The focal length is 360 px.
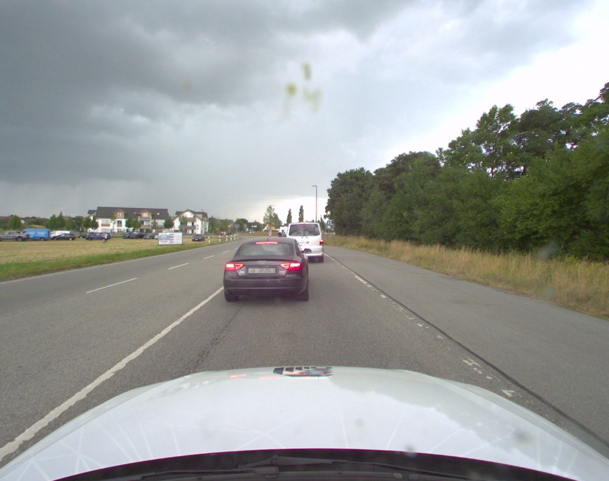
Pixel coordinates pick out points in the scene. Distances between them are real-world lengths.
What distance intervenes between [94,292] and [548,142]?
34.4 m

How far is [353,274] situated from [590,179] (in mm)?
11288

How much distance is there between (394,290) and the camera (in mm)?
9339

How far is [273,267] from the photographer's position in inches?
282

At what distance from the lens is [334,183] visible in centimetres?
7966

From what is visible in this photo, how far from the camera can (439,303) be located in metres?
7.71

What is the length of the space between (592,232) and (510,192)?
4082 mm

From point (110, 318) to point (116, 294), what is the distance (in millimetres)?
2793

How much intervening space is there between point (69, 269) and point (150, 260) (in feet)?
17.3

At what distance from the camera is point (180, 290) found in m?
9.37

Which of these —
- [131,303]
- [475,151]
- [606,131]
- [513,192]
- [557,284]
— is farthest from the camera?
[475,151]

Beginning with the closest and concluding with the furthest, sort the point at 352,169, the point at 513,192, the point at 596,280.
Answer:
the point at 596,280
the point at 513,192
the point at 352,169

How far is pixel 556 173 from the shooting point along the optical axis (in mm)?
16725

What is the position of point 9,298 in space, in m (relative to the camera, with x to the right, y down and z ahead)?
(-7.11, 1.37, 8.57)

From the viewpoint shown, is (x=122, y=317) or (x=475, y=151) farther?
(x=475, y=151)

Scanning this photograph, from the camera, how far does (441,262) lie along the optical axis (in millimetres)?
16750

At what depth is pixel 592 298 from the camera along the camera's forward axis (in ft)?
26.6

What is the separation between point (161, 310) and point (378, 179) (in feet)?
154

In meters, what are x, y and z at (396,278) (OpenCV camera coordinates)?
(3.02, 1.21, 11.99)

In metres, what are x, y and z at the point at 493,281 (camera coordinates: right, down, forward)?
(6.01, 1.28, 11.62)

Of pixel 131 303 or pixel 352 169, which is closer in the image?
pixel 131 303

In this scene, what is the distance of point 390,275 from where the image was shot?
12.6m
